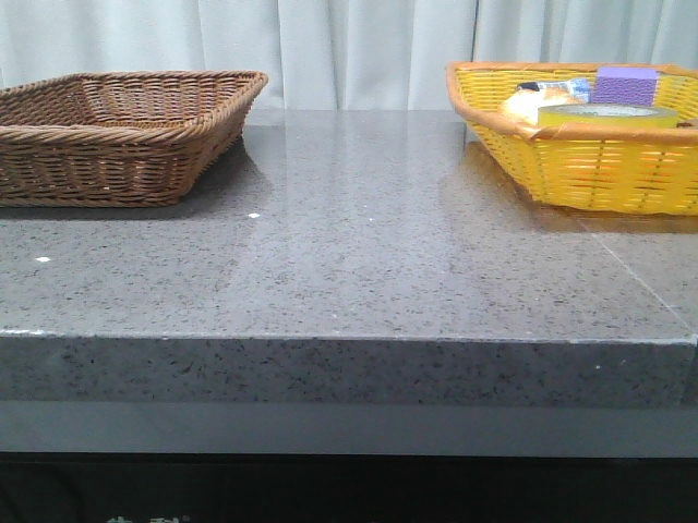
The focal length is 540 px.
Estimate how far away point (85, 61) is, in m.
0.820
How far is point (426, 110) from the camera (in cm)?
83.3
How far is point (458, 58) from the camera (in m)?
0.799
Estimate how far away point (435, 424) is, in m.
0.294
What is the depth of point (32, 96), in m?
0.561
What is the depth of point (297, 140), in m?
0.853
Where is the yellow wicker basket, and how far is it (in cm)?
(641, 168), 34.4 cm
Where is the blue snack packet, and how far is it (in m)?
(577, 88), 0.635 m
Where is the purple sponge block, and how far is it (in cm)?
(610, 85), 59.2 cm
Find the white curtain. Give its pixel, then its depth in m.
(312, 55), 0.800 m
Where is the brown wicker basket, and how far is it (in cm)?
(80, 138), 35.2 cm
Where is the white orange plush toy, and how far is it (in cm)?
(522, 105), 58.3 cm
